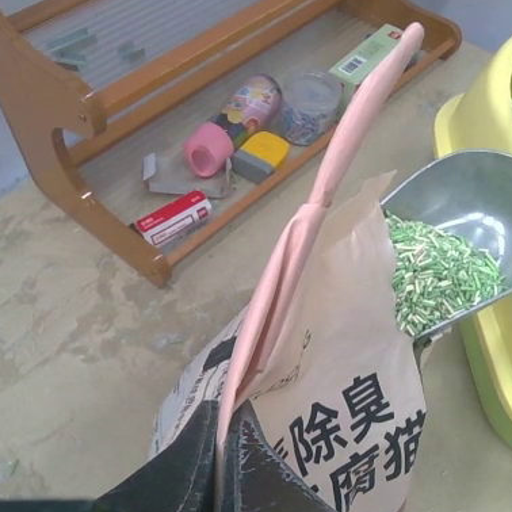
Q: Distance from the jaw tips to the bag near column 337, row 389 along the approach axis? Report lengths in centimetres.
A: 3 cm.
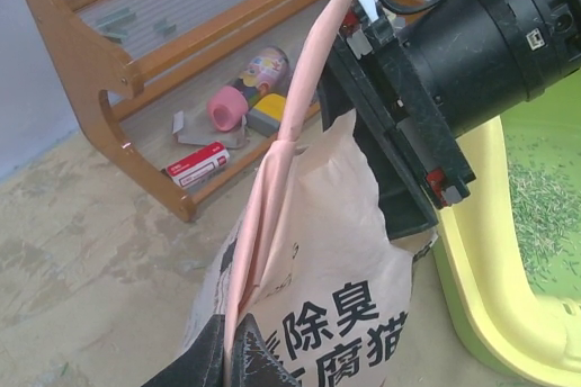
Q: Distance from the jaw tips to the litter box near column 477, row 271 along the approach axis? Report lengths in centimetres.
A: 13 cm.
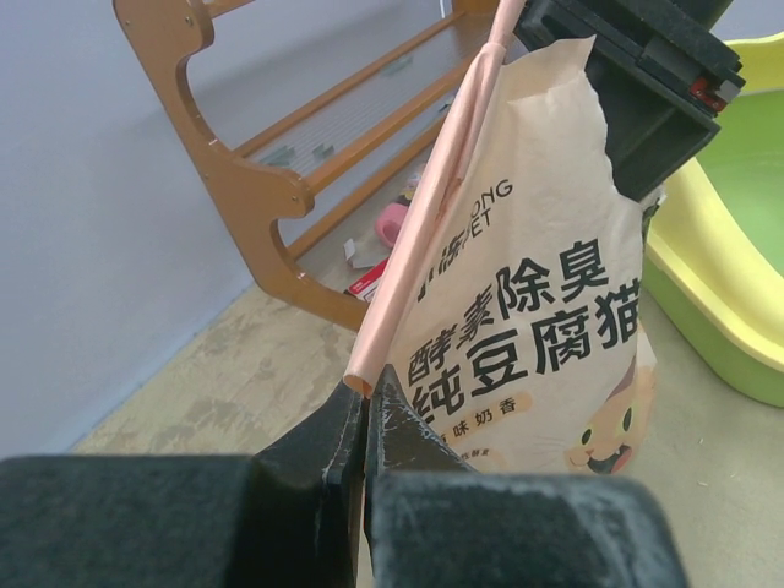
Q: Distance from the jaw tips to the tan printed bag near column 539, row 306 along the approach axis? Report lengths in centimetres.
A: 4 cm.
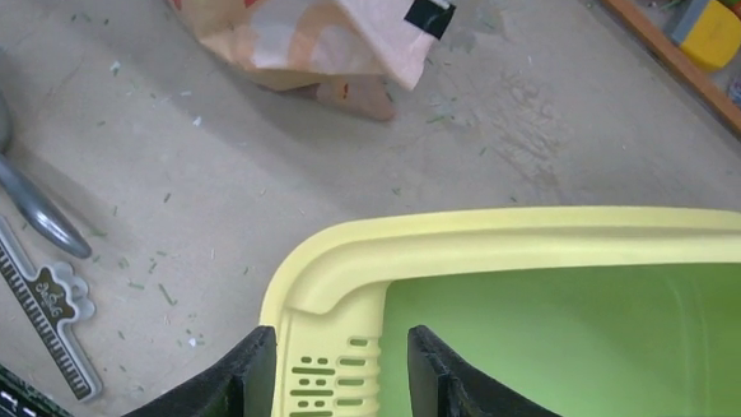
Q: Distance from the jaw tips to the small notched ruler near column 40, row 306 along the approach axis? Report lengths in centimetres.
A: 13 cm.
